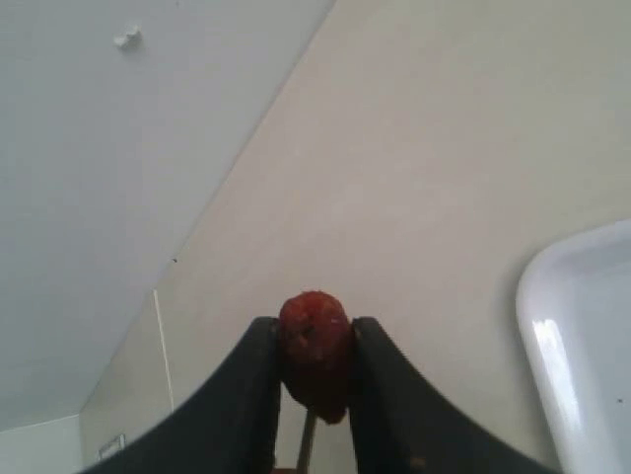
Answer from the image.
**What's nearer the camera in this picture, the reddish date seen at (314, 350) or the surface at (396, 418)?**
The nearer to the camera, of the reddish date seen at (314, 350) and the surface at (396, 418), is the surface at (396, 418).

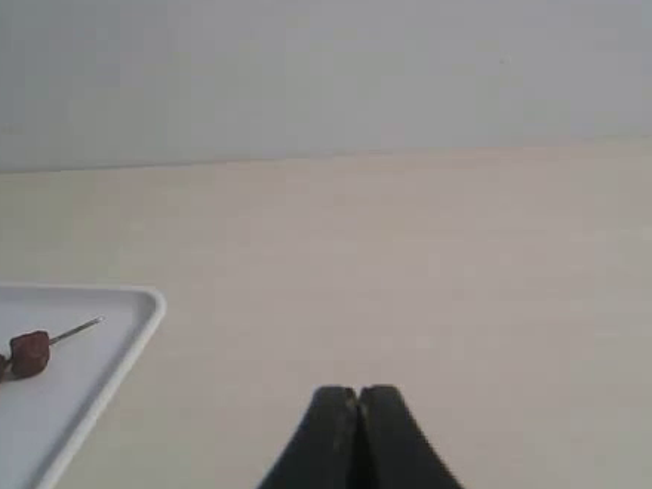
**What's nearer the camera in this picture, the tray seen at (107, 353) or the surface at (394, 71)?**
The nearer to the camera, of the tray seen at (107, 353) and the surface at (394, 71), is the tray seen at (107, 353).

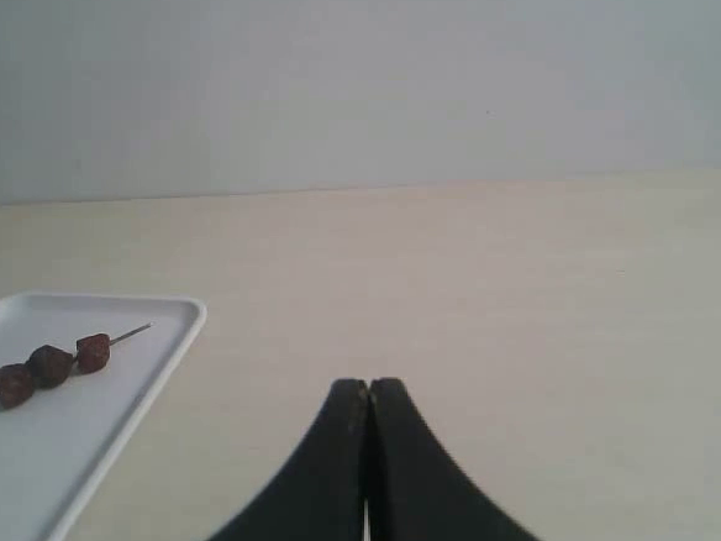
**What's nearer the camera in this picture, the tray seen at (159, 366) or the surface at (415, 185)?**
The nearer to the camera, of the tray seen at (159, 366) and the surface at (415, 185), is the tray seen at (159, 366).

